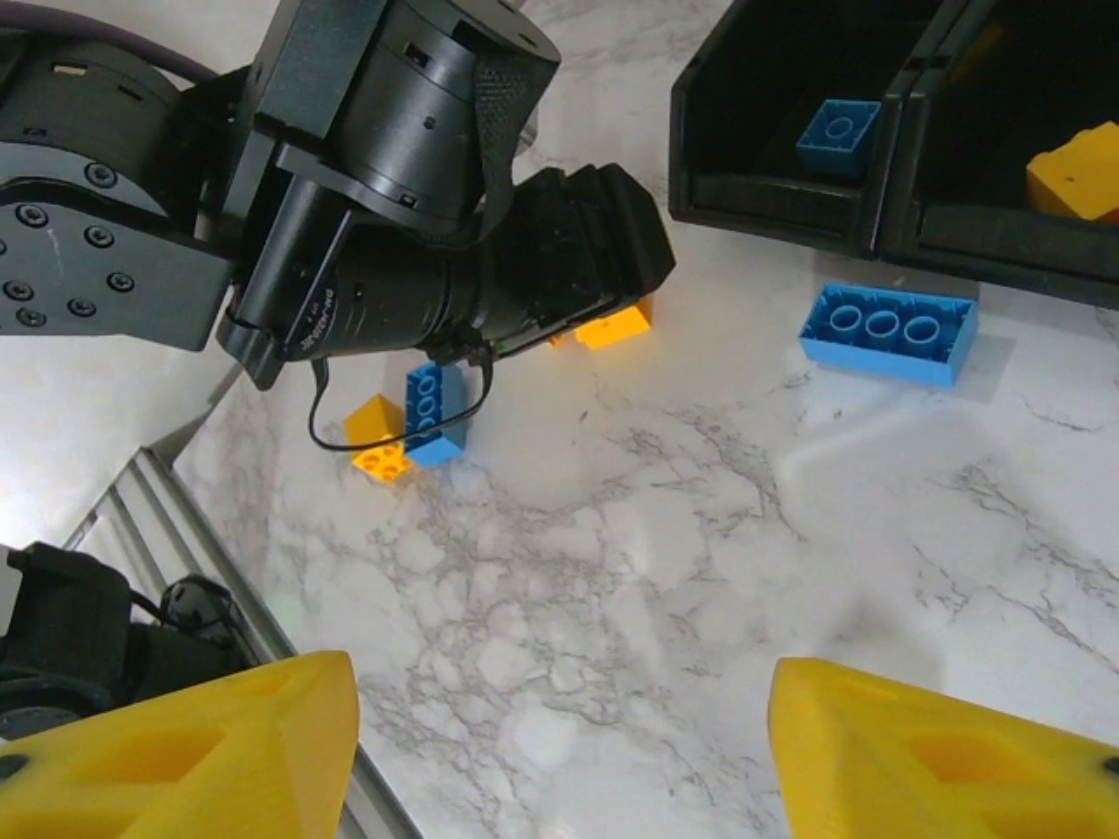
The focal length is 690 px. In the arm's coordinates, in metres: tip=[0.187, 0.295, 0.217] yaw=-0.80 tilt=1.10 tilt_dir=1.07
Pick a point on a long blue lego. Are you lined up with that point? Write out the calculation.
Long blue lego: at (437, 388)
Where the gripper would land if it went straight down: (861, 809)
Error right in the image ≈ -0.193 m
Error up in the image ≈ 0.236 m
Image right, in the arm's axes = (cos(yaw), sin(yaw)) = (cos(-0.80), sin(-0.80)) = (0.697, -0.717)
Image up, in the arm's axes = (-sin(yaw), cos(yaw)) = (0.717, 0.697)
Move = error right × image right + error up × image up = -0.193 × (0.697, -0.717) + 0.236 × (0.717, 0.697) = (0.035, 0.303) m
Target = tip + move = (0.187, 0.295) + (0.035, 0.303) = (0.222, 0.598) m
Length of the move = √(0.035² + 0.303²) = 0.305 m
Lined up (within 0.02 m)? 0.305 ≥ 0.02, so no
